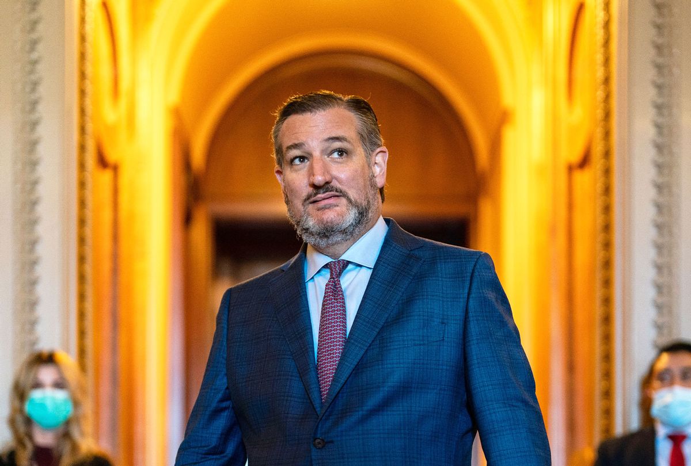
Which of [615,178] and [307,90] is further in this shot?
[307,90]

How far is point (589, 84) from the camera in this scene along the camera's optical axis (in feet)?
19.3

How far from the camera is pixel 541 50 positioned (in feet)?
25.4

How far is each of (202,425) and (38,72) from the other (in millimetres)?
2889

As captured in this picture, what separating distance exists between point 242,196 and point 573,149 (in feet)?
14.9

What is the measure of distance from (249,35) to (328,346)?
7359 mm

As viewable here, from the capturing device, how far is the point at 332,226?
2.76 meters

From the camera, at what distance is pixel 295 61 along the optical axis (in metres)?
10.5

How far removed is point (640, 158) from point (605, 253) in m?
0.66

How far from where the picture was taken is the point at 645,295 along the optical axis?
4.72 m

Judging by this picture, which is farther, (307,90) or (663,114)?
(307,90)

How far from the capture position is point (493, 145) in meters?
9.54

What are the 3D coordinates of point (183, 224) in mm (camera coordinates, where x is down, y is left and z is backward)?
(-78, 1511, -9531)

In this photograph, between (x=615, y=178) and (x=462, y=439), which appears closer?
(x=462, y=439)

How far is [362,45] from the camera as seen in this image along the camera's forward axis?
33.8 feet

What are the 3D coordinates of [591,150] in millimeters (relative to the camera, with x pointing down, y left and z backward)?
(-491, -1464, -6059)

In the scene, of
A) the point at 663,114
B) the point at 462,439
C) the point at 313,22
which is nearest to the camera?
the point at 462,439

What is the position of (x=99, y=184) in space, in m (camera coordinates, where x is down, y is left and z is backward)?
(-0.32, 1.60, -6.62)

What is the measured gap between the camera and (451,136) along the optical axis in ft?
34.6

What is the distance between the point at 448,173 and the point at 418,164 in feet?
1.07

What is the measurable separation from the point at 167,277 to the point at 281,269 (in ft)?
19.3

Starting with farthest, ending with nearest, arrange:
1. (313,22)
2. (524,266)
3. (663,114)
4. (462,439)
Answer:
(313,22), (524,266), (663,114), (462,439)

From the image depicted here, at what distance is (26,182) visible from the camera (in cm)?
499
